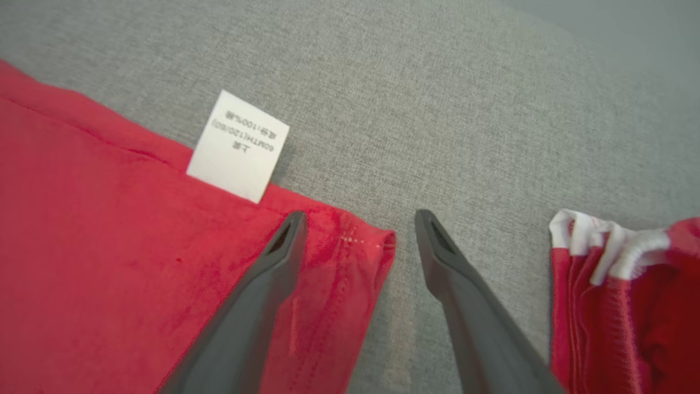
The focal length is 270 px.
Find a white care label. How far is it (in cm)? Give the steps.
Position in the image: (244, 134)
Endpoints: (222, 188), (256, 107)
Span in pixels = √((256 - 222)² + (188 - 107)²) = 88 px
Actual span ≈ 3.2 cm
Distance from the camera = focal length × actual span / span in pixels = 270 × 3.2 / 88 = 9.8 cm
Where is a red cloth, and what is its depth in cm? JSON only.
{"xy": [132, 244], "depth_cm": 9.5}
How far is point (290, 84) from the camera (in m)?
0.129
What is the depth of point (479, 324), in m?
0.063
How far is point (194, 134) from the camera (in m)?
0.115
